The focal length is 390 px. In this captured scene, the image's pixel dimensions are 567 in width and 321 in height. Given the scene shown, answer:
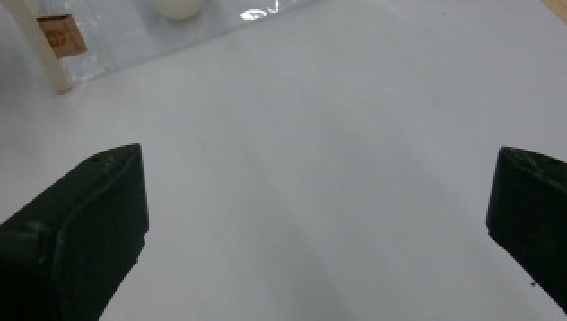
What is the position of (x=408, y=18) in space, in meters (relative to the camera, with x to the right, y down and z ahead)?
(0.097, -0.111, 0.297)

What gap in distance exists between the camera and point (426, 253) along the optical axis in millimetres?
225

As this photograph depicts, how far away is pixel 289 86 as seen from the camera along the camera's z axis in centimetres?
26.6

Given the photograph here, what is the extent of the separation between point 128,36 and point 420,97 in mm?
212

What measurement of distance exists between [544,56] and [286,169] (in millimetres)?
219

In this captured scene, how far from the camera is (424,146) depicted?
25.3 centimetres

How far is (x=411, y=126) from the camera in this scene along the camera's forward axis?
259 millimetres

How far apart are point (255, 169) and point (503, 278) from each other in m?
0.155

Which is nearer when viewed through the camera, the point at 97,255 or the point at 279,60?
the point at 97,255

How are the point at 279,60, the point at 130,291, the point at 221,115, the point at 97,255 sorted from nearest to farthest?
the point at 97,255, the point at 130,291, the point at 221,115, the point at 279,60

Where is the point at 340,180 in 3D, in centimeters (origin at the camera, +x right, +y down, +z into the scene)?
(3.5, 1.2, 24.0)

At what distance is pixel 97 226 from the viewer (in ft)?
0.229

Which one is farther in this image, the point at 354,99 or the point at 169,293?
the point at 354,99

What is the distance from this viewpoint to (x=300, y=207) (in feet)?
0.762

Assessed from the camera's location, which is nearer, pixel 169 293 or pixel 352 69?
pixel 169 293

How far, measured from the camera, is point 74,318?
0.064 metres

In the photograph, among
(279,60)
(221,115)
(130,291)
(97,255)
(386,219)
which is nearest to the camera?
(97,255)

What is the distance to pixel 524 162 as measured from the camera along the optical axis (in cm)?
8.1

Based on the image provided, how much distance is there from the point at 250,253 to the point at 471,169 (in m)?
0.148

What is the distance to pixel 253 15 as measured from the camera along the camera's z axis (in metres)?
0.290

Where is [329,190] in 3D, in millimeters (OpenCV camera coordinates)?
(28, 18, 237)

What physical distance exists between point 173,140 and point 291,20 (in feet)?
0.421

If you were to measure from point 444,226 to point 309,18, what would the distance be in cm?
17.6
